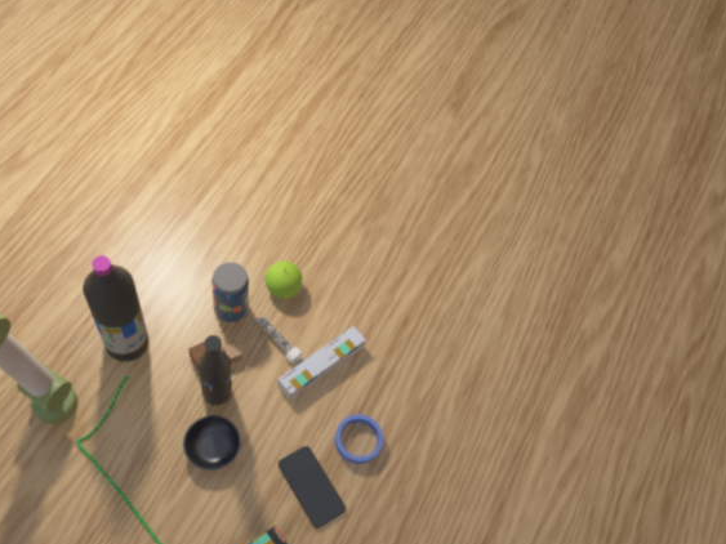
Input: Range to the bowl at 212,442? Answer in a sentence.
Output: The bowl at 212,442 sits about 138 cm away.
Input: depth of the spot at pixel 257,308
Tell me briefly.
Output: Looks like 154 cm.
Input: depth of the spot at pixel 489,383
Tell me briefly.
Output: Looks like 153 cm.
